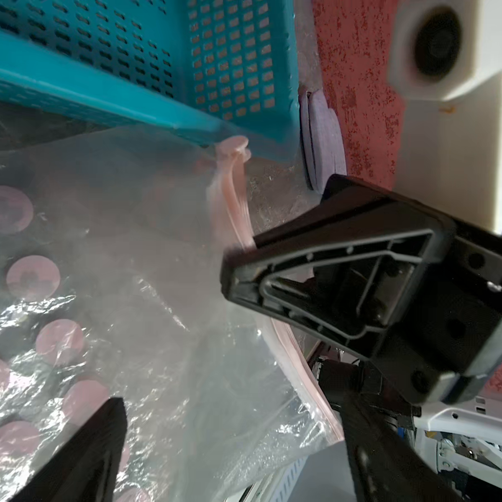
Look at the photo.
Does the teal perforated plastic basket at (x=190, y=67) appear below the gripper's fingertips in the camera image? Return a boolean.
False.
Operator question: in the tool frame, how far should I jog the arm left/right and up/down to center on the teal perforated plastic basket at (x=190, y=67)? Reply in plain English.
The in-plane displacement from the gripper axis to the teal perforated plastic basket at (x=190, y=67) amounts to 1.6 inches to the left and 4.4 inches up.
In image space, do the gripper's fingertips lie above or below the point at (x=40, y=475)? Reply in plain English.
The gripper's fingertips appear above the point at (x=40, y=475) in the photo.
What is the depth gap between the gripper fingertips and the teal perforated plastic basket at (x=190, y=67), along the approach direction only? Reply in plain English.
The teal perforated plastic basket at (x=190, y=67) lies ahead of the gripper tips, along the gripper axis, by 10.1 inches.
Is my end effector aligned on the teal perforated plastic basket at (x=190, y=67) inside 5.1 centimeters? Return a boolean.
False
